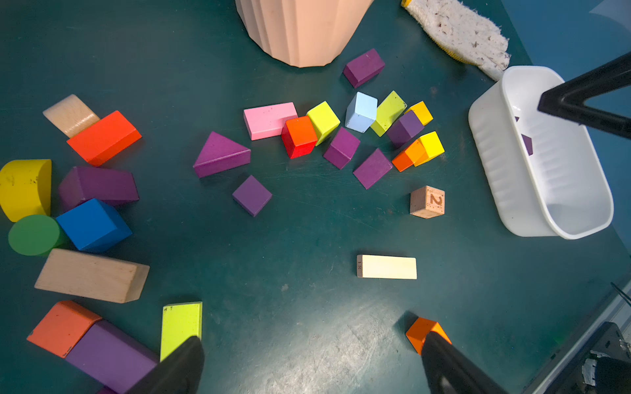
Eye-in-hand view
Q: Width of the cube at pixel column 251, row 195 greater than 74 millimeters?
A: no
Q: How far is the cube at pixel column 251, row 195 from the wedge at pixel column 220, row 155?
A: Looks like 47 millimeters.
